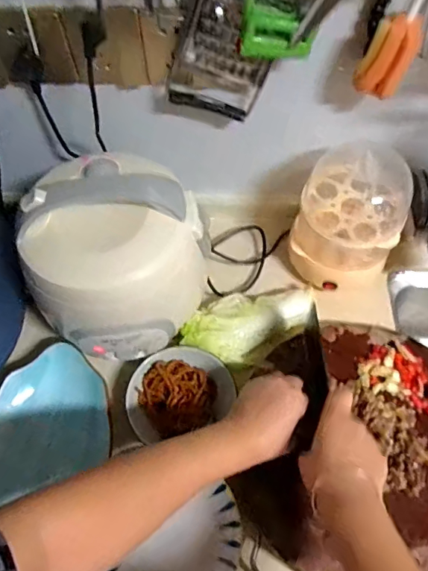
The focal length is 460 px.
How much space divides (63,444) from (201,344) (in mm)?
229

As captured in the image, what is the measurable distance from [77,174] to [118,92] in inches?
5.10

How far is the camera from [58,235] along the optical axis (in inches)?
20.21

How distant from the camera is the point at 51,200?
514 millimetres

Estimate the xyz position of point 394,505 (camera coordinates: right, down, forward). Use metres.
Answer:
(0.201, 0.246, 0.514)

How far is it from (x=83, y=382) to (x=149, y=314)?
17.1cm

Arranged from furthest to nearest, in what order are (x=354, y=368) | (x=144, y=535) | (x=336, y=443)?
(x=354, y=368), (x=336, y=443), (x=144, y=535)

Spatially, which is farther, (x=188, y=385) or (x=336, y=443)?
(x=188, y=385)

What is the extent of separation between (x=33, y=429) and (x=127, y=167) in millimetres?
358

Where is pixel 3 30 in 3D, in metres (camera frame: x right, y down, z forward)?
(-0.237, -0.286, 0.524)

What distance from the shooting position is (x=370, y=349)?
1.998 feet

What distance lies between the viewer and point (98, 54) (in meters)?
0.529

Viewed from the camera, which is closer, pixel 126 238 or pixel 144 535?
pixel 144 535

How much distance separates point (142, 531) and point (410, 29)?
21.10 inches

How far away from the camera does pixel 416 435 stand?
0.553 meters

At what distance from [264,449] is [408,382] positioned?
0.756 feet

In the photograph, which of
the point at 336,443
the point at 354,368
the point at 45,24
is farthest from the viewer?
the point at 354,368

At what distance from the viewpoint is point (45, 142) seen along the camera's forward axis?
26.20 inches

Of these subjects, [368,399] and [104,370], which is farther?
[104,370]

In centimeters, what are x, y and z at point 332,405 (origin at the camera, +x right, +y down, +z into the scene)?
(12.5, 12.7, 48.4)

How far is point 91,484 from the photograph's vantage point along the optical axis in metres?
0.351

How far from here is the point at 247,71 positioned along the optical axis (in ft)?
1.798

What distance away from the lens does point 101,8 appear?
18.80 inches
